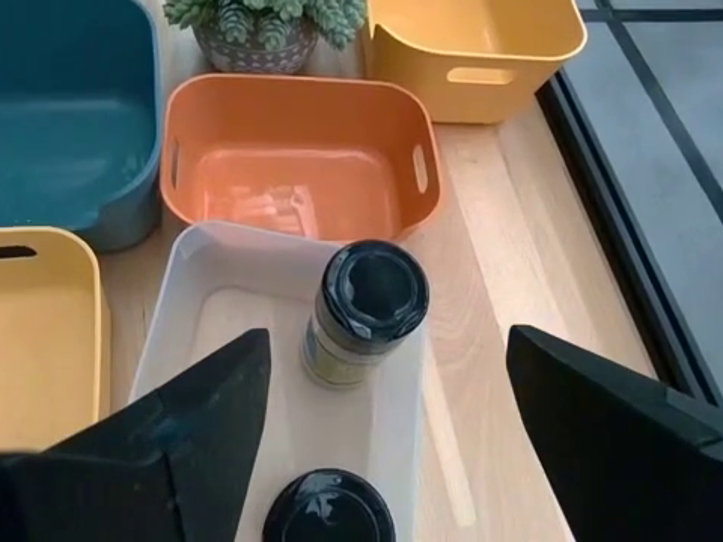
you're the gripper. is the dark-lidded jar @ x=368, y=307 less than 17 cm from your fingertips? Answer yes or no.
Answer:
Yes.
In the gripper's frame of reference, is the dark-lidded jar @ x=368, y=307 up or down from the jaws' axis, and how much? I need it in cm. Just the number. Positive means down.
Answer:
2.7
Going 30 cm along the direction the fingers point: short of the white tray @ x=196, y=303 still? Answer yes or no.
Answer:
No.
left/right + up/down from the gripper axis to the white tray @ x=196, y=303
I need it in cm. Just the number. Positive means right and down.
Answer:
-9.5, 6.3
